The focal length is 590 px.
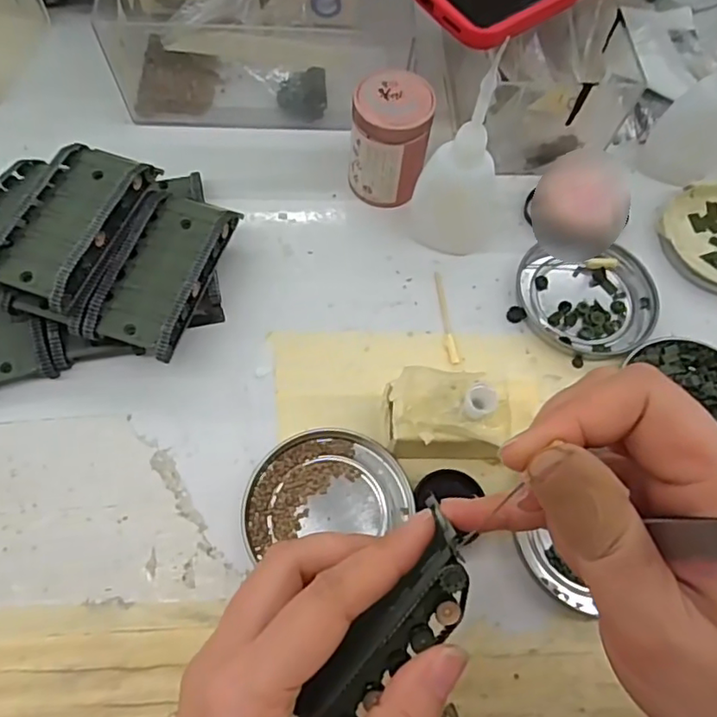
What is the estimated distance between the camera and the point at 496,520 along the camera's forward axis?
0.658 ft

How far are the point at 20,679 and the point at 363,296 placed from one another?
0.786 feet

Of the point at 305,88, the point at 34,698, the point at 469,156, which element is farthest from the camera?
the point at 305,88

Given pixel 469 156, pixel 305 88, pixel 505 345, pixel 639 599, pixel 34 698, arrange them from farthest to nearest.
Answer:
1. pixel 305 88
2. pixel 505 345
3. pixel 469 156
4. pixel 34 698
5. pixel 639 599

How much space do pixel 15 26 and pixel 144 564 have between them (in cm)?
37.1

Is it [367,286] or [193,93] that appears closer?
[367,286]

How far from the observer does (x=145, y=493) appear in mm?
285

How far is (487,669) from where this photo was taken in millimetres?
260

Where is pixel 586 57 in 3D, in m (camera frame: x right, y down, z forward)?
(0.154, -0.203, 0.399)

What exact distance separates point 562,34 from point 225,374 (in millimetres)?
326

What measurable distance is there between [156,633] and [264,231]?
220 millimetres

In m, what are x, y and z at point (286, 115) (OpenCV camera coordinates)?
(-0.047, -0.159, 0.386)

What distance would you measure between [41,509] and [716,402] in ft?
1.132

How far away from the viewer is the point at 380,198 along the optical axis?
356mm

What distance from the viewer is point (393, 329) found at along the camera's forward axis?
33.0 centimetres

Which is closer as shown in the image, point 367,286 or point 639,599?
point 639,599

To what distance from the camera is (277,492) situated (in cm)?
28.6

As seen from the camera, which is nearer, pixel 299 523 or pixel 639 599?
pixel 639 599

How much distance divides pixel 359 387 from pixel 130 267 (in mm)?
133

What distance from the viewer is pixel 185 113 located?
0.387 meters

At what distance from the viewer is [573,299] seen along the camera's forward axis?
34.2cm

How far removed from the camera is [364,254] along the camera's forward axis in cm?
35.0

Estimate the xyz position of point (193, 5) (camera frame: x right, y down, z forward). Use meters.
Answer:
(-0.106, -0.227, 0.379)
